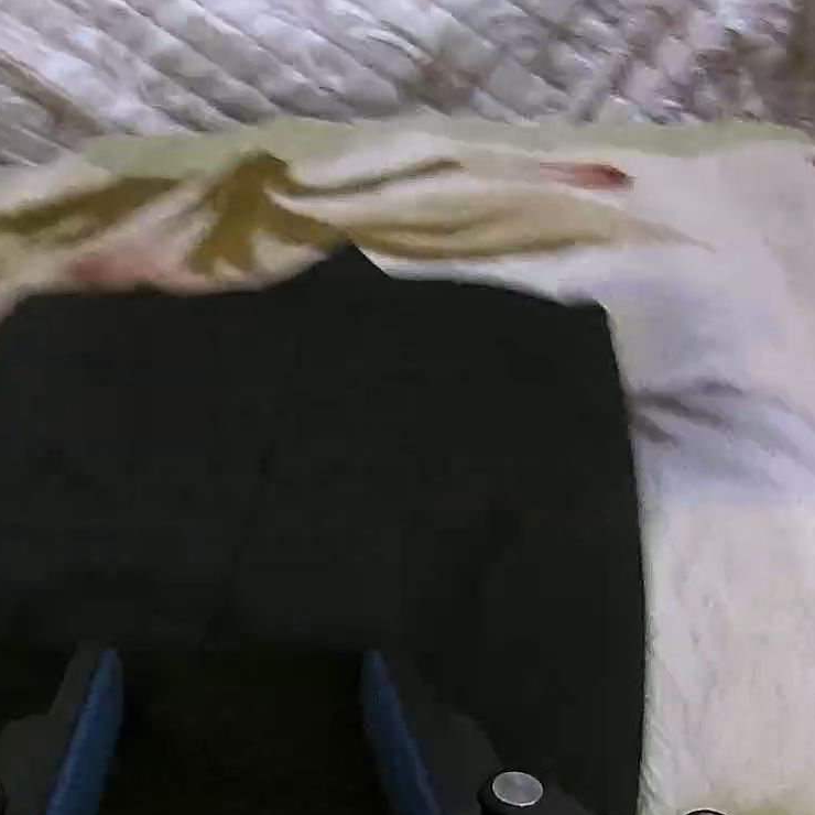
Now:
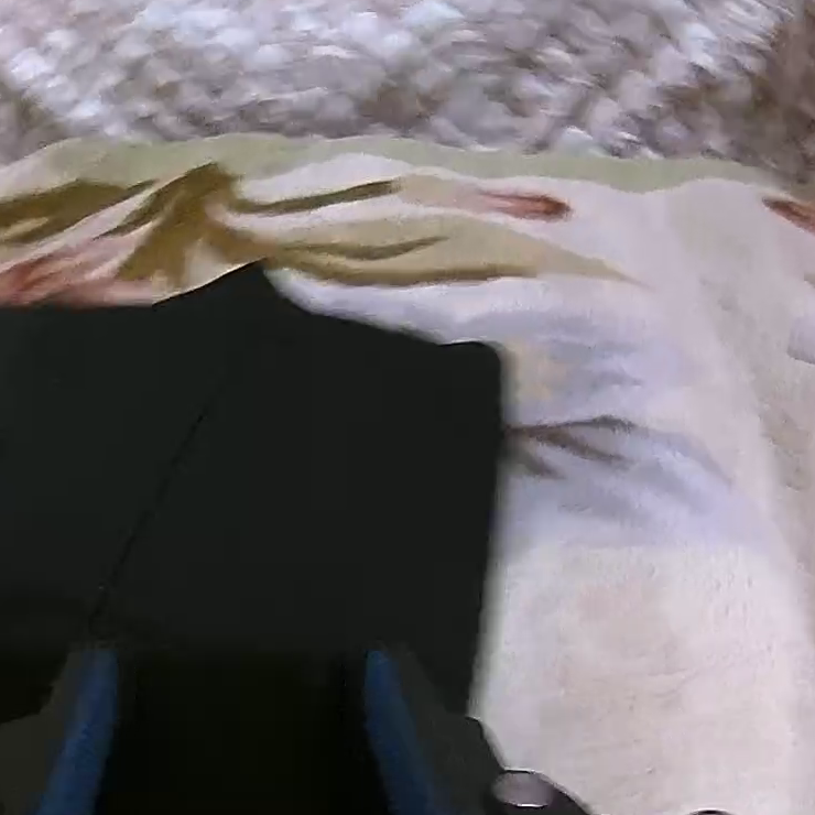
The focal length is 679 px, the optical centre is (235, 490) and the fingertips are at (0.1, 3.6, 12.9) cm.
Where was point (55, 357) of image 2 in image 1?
[128, 342]
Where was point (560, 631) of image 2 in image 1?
[702, 590]
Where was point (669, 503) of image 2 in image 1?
[778, 460]
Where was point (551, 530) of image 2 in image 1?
[677, 493]
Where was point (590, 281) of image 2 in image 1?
[664, 246]
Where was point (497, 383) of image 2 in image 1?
[605, 352]
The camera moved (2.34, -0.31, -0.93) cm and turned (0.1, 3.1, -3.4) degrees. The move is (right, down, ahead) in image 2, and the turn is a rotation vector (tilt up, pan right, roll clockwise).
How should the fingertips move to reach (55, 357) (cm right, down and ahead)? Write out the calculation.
Match in image 1: (128, 342)
Lens distortion: too large to triangulate
Estimated depth ≈ 21.3 cm
Right of the camera ≈ -5.9 cm
Down from the camera ≈ -4.4 cm
From the fingertips = (right, down, depth) − fingertips = (-5.9, -4.4, 21.3) − (0.1, 3.6, 12.9) = (-6.0, -8.0, 8.4) cm
Is that point where the fingertips would close? no
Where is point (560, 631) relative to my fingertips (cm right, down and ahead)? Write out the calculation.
Match in image 1: (702, 590)
Lens distortion: too large to triangulate
Estimated depth ≈ 14.4 cm
Right of the camera ≈ 7.6 cm
Down from the camera ≈ 3.3 cm
From the fingertips = (right, down, depth) − fingertips = (7.6, 3.3, 14.4) − (0.1, 3.6, 12.9) = (7.5, -0.3, 1.5) cm
Is that point where the fingertips would close? no
